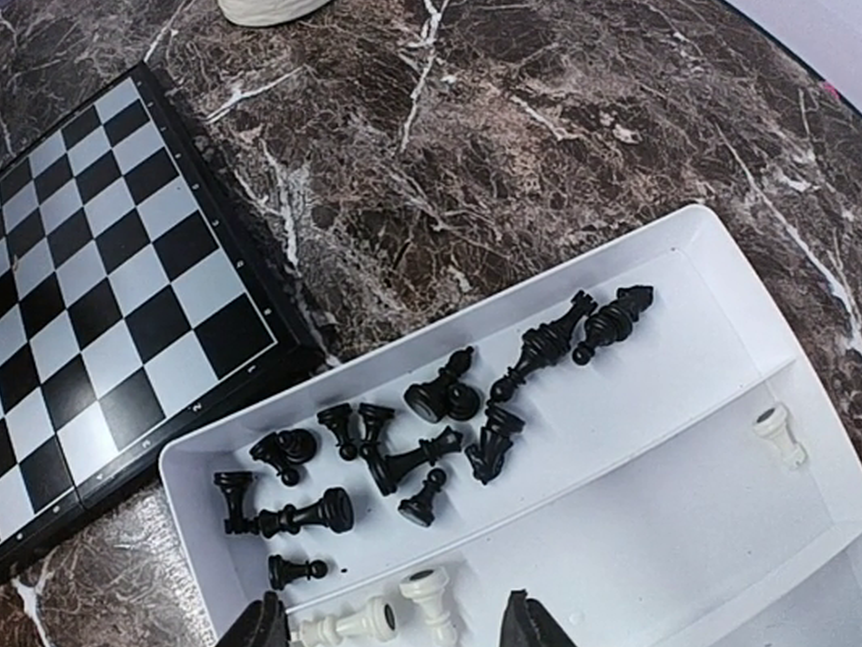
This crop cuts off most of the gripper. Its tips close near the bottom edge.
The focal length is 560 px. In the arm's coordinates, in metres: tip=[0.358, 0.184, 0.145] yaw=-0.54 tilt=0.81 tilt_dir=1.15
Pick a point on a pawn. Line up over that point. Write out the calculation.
Pawn: pixel (416, 507)
Going straight down, the gripper lands at: (432, 584)
Error right in the image ≈ -0.006 m
Error up in the image ≈ 0.031 m
Image right, in the arm's axes = (cos(yaw), sin(yaw)) = (cos(-0.54), sin(-0.54)) = (0.858, -0.514)
Image up, in the arm's axes = (-sin(yaw), cos(yaw)) = (0.514, 0.858)
Move = error right * image right + error up * image up = -0.006 * (0.858, -0.514) + 0.031 * (0.514, 0.858) = (0.011, 0.030) m
New position = tip + move = (0.358, 0.184) + (0.011, 0.030) = (0.369, 0.214) m
Distance to move = sqrt(0.011^2 + 0.030^2) = 0.032 m
Lined up before the move (within 0.02 m)? 0.032 >= 0.02, so no
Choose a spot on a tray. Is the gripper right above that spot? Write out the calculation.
Tray: pixel (725, 579)
Going straight down, the gripper lands at: (432, 584)
Error right in the image ≈ 0.127 m
Error up in the image ≈ -0.009 m
Image right, in the arm's axes = (cos(yaw), sin(yaw)) = (cos(-0.54), sin(-0.54)) = (0.858, -0.514)
Image up, in the arm's axes = (-sin(yaw), cos(yaw)) = (0.514, 0.858)
Move = error right * image right + error up * image up = 0.127 * (0.858, -0.514) + (-0.009) * (0.514, 0.858) = (0.104, -0.073) m
New position = tip + move = (0.358, 0.184) + (0.104, -0.073) = (0.462, 0.111) m
Distance to move = sqrt(0.104^2 + (-0.073)^2) = 0.127 m
Lined up (within 0.02 m)? 0.127 >= 0.02, so no
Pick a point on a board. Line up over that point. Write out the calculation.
Board: pixel (110, 303)
Going straight down, the gripper lands at: (432, 584)
Error right in the image ≈ -0.168 m
Error up in the image ≈ 0.132 m
Image right, in the arm's axes = (cos(yaw), sin(yaw)) = (cos(-0.54), sin(-0.54)) = (0.858, -0.514)
Image up, in the arm's axes = (-sin(yaw), cos(yaw)) = (0.514, 0.858)
Move = error right * image right + error up * image up = -0.168 * (0.858, -0.514) + 0.132 * (0.514, 0.858) = (-0.076, 0.200) m
New position = tip + move = (0.358, 0.184) + (-0.076, 0.200) = (0.282, 0.384) m
Distance to move = sqrt((-0.076)^2 + 0.200^2) = 0.214 m
Lined up before the move (within 0.02 m)? 0.214 >= 0.02, so no
